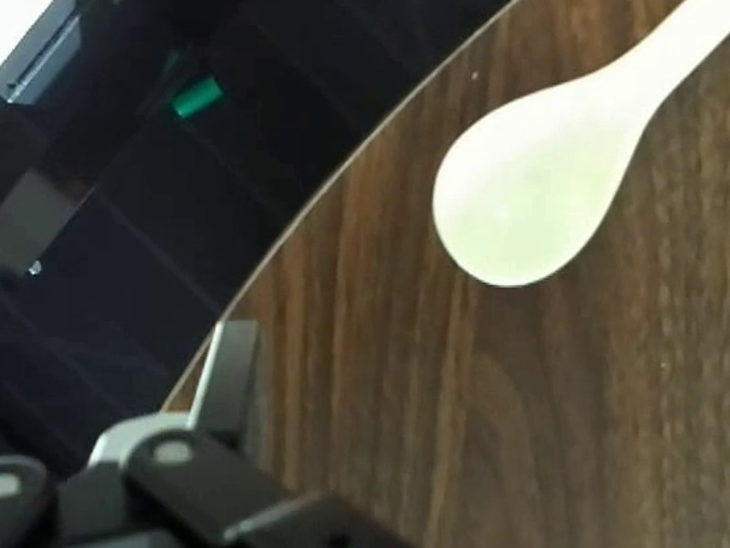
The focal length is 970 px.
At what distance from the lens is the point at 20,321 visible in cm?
132.0

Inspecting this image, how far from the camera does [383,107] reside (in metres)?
1.328

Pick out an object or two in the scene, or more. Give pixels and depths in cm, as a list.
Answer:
- plastic spoon (535, 193): 21.7 cm

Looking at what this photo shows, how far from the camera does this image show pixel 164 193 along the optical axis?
131.3 cm

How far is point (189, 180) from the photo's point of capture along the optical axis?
131.5cm

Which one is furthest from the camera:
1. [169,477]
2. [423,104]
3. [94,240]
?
[94,240]

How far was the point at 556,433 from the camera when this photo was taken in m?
0.235

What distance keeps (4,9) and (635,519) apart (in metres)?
0.365

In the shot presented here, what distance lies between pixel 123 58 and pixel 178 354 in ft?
1.353

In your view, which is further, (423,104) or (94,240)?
(94,240)

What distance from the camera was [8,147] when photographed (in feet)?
4.191

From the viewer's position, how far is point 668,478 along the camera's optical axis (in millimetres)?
240

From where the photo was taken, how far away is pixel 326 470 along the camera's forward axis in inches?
9.14

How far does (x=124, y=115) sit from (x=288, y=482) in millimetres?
1087

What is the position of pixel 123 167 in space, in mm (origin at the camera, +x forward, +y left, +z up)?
(1300, 327, 145)

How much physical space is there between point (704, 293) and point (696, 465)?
0.043 metres

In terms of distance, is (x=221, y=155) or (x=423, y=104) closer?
(x=423, y=104)

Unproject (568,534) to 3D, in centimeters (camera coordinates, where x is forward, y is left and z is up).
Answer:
(24.0, -4.9, -6.3)
